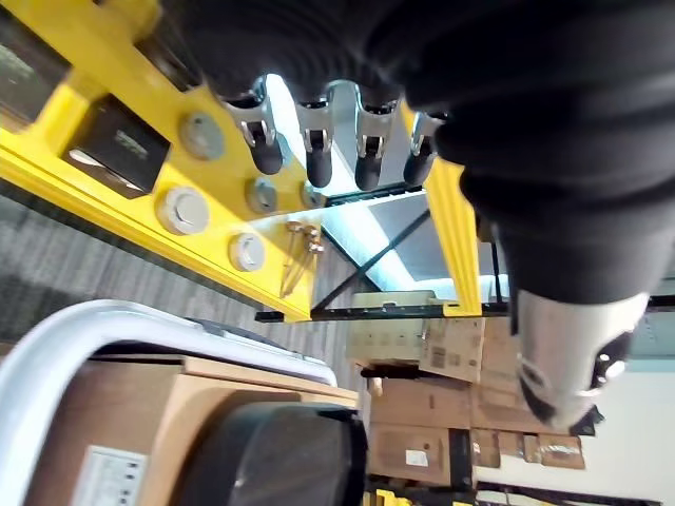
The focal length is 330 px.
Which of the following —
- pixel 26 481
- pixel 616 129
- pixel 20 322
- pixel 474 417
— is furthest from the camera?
pixel 474 417

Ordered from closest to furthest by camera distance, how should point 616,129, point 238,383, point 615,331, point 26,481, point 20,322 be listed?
point 616,129 < point 615,331 < point 26,481 < point 238,383 < point 20,322

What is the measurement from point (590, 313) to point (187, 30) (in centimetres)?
10.3

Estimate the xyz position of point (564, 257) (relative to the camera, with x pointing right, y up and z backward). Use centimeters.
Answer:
(4.1, 0.3, -6.1)

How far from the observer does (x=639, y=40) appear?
0.04 metres

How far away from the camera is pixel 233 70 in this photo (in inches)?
3.22

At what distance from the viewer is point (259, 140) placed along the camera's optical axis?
156 mm

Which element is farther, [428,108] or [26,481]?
[26,481]

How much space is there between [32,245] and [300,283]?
0.55m

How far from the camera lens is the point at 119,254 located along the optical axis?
769 mm

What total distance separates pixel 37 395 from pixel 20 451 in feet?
0.10

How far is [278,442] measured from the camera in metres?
0.24

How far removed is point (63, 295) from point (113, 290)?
9.9 cm

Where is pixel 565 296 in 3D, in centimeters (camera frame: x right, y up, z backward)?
(4.4, -0.4, -6.6)

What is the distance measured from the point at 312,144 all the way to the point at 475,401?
5.319 ft

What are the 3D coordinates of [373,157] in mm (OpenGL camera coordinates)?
(16, 67, -185)

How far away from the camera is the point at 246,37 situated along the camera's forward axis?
6.9 centimetres

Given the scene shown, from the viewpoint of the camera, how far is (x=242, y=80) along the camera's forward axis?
0.09 meters

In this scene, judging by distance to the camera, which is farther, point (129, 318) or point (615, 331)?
point (129, 318)

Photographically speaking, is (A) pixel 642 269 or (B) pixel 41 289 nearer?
(A) pixel 642 269

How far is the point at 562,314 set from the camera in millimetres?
69

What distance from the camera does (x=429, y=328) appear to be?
137.4 cm
